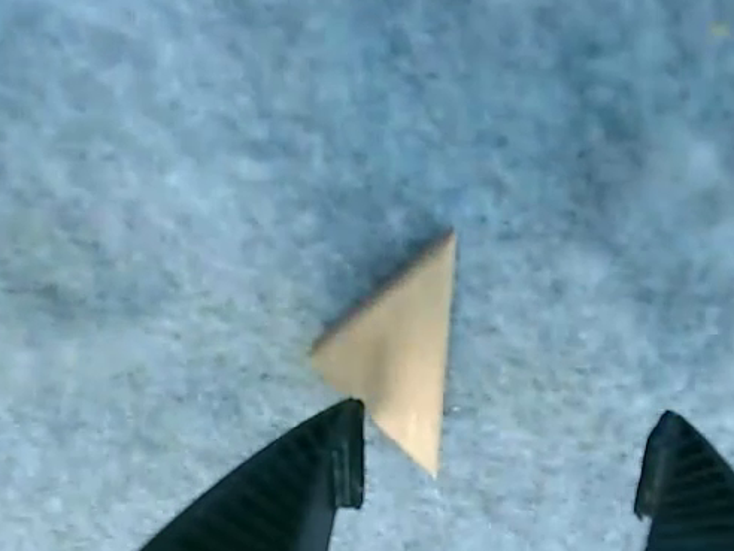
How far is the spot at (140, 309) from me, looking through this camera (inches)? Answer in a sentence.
The depth of the spot at (140, 309) is 5.0 inches.

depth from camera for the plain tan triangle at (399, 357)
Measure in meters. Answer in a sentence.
The plain tan triangle at (399, 357) is at a depth of 0.118 meters.

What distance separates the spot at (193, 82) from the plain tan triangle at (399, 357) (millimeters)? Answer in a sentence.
The straight-line distance between the spot at (193, 82) and the plain tan triangle at (399, 357) is 56 millimeters.

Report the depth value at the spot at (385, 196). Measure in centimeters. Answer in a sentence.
The estimated depth of the spot at (385, 196) from the camera is 11.3 centimeters.

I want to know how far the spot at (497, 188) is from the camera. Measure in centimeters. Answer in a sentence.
The distance from the camera to the spot at (497, 188) is 11.1 centimeters.

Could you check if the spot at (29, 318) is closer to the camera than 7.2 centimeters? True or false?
False.

